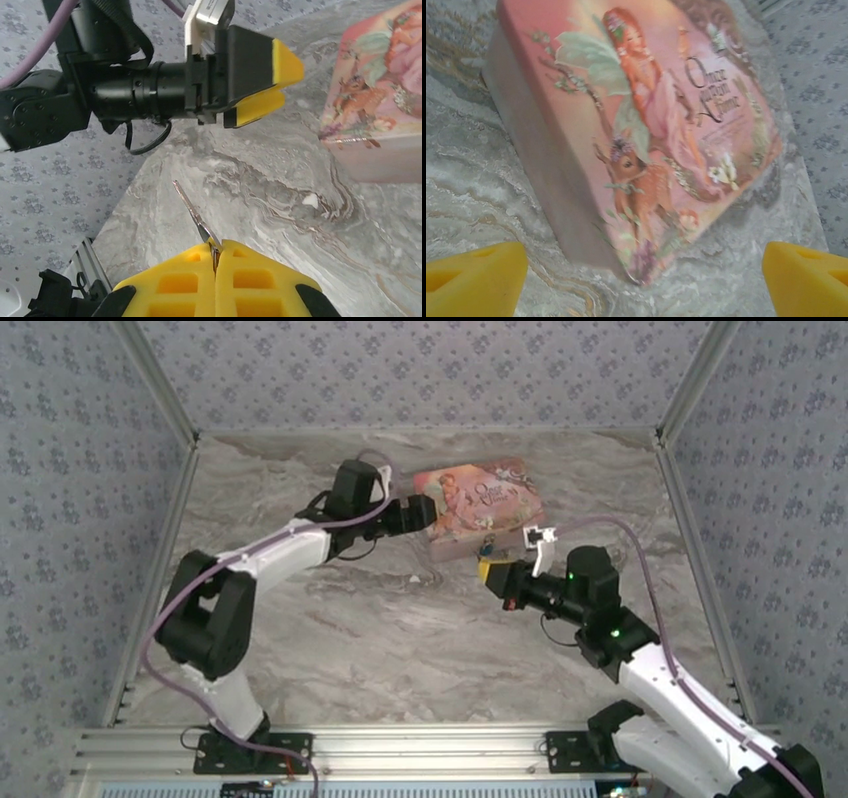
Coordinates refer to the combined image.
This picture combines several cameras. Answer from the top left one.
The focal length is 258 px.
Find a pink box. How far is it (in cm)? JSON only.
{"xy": [382, 112], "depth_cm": 22.4}
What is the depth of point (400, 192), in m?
0.259
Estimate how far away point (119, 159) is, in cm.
76.2
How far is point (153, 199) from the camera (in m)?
0.587
